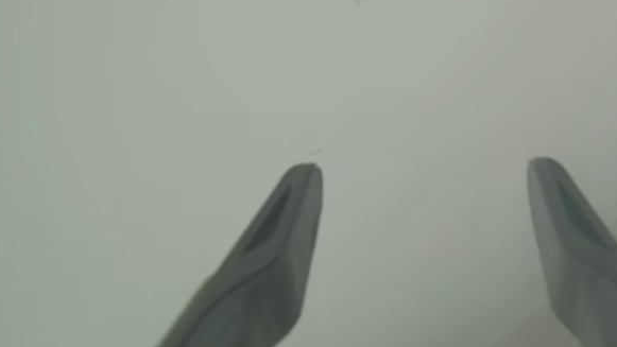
distance camera point <218, 248>
Tell me briefly.
Depth: 49 cm.

At what distance from the camera does point <167, 40> appear? Tell me briefly.
Estimated at 43 cm.

Which sits closer to the camera, point <327, 154> or point <581, 226>, in this frame? Tell me briefly.
Should be point <581, 226>.

Along the viewing direction, how far away is point <415, 159>? Tell me briefly.
Its depth is about 47 cm.

the depth at point <473, 173>? Tell me briefly.
Depth: 48 cm.

